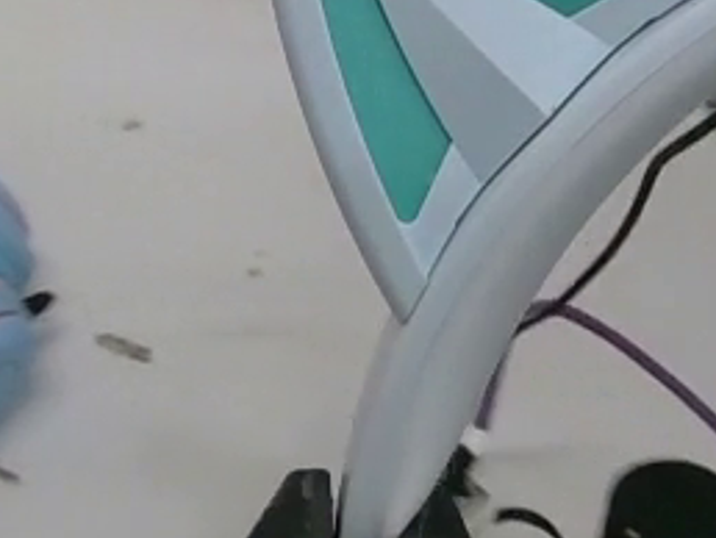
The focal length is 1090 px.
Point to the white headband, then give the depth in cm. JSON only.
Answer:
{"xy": [462, 361], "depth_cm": 12.1}

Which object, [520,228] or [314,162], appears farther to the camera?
[314,162]

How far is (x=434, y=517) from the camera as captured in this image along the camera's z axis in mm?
120

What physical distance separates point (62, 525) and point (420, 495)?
455 millimetres

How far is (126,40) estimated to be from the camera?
0.76 m

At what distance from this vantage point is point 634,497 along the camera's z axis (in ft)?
1.37

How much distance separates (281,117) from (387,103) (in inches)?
25.73

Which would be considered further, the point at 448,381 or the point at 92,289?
the point at 92,289

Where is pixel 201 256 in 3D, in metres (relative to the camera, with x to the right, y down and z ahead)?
(-0.094, -0.006, 0.670)

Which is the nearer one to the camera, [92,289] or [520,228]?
[520,228]

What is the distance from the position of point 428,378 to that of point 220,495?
47.9 cm

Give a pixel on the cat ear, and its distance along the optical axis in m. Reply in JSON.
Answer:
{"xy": [448, 18], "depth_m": 0.118}

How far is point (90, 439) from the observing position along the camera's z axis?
57.4 centimetres

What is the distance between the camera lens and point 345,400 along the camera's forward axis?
64.4 centimetres

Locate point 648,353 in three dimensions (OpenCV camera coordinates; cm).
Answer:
(20.4, 6.0, 75.6)

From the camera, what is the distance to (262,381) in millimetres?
632

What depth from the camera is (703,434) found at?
72.9 centimetres

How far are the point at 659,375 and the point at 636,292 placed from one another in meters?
0.07

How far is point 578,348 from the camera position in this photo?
0.73 m
